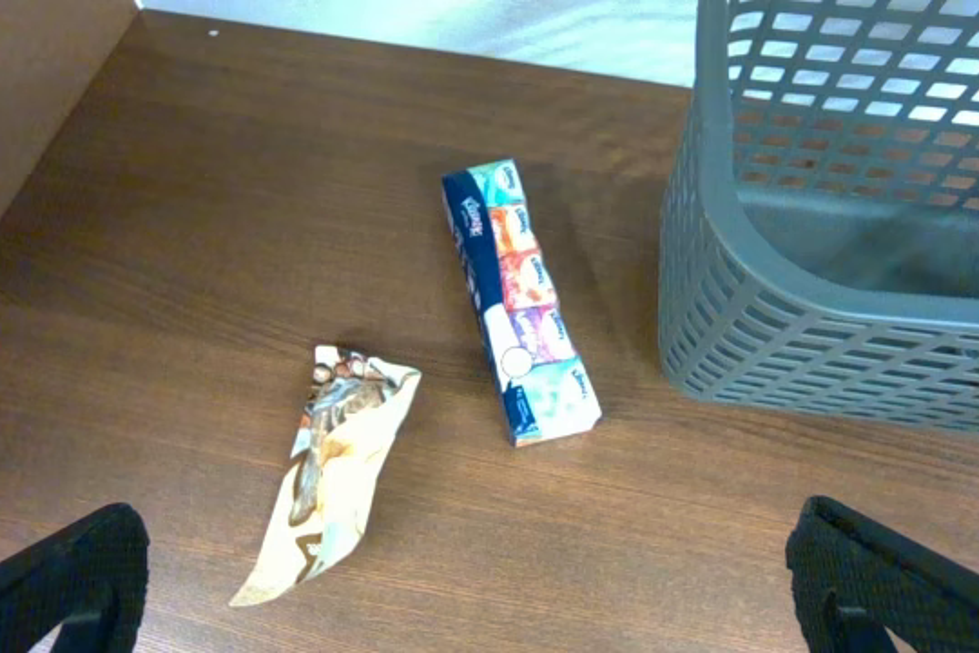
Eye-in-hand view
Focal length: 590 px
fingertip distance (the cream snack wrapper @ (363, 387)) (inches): 15.7
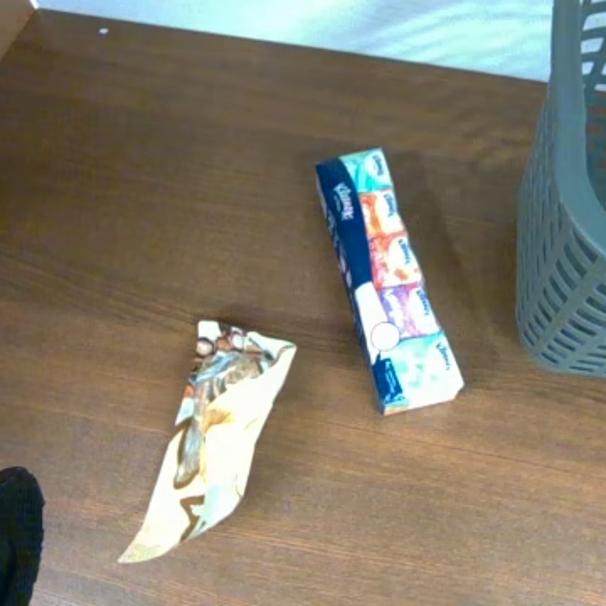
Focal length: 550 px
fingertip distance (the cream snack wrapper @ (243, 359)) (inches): 15.7
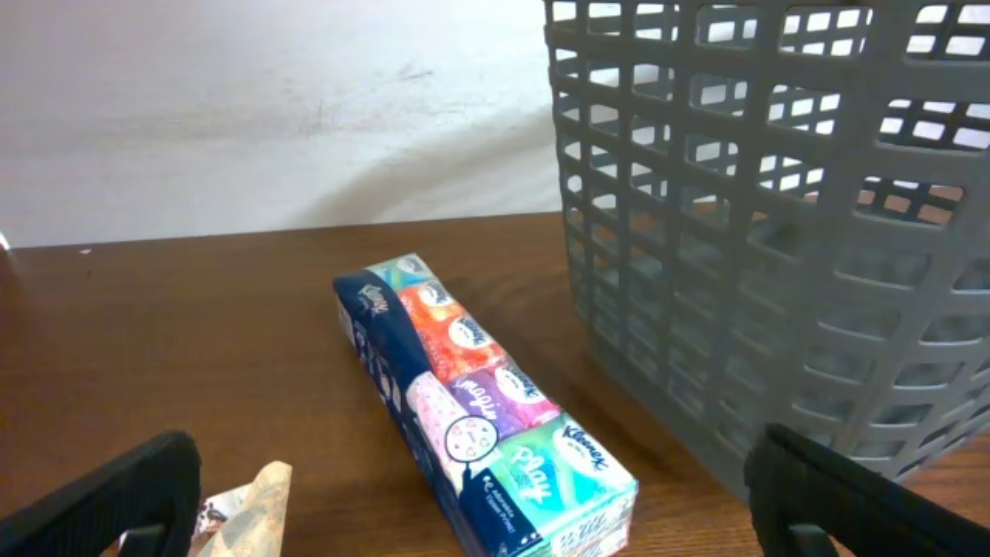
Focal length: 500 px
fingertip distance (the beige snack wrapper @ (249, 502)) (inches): 5.7
